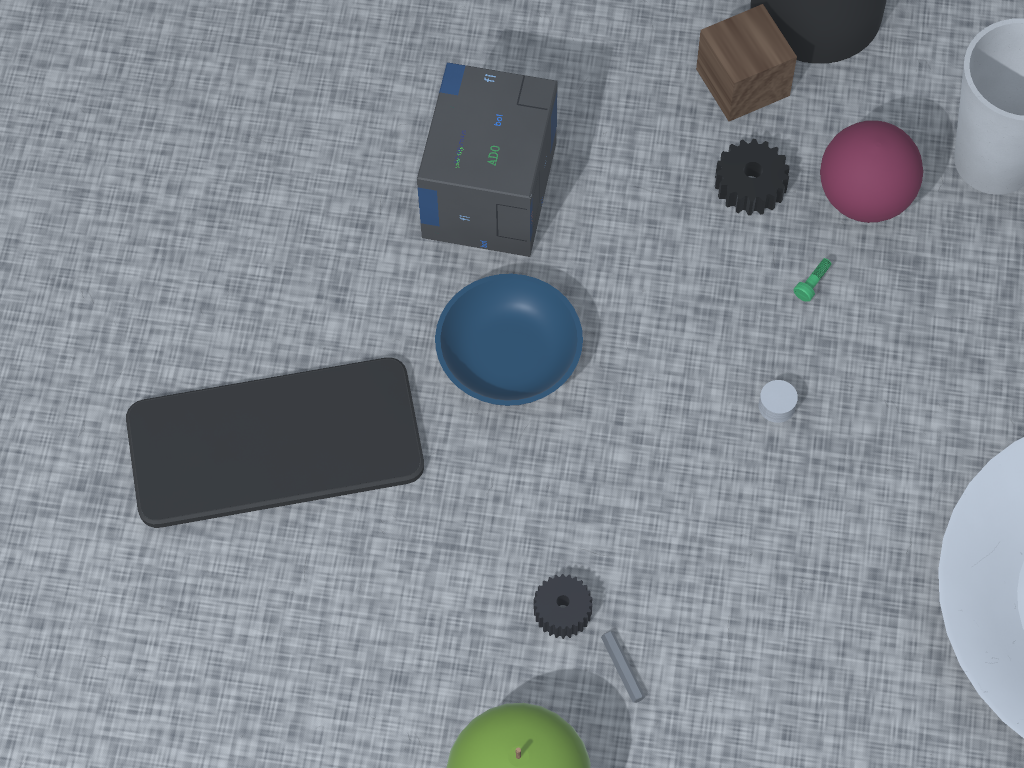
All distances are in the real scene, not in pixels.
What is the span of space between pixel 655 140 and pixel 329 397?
9.72 inches

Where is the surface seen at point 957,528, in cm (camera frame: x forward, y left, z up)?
(122.2, -23.2, -7.5)

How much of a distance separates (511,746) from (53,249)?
40.9 cm

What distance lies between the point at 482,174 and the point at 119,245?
0.710 ft

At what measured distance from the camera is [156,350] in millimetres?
1294

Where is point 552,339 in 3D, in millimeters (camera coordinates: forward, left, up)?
(1289, -22, 24)

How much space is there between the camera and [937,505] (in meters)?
1.250

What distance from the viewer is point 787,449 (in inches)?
49.78

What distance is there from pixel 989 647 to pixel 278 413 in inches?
15.53

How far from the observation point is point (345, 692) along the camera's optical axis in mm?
1207

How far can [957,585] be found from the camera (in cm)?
121.1

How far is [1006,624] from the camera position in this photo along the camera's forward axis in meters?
1.212

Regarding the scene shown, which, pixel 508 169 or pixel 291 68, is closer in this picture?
pixel 508 169

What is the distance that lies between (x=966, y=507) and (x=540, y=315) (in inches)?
9.97

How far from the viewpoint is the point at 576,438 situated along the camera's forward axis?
1.268m

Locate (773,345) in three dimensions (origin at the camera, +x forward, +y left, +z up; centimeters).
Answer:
(129.2, -14.4, 2.1)

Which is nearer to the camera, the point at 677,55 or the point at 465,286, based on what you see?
the point at 465,286

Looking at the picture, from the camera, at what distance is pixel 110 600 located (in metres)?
1.230

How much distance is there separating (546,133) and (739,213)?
12.6 centimetres

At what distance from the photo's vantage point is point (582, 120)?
4.451 feet
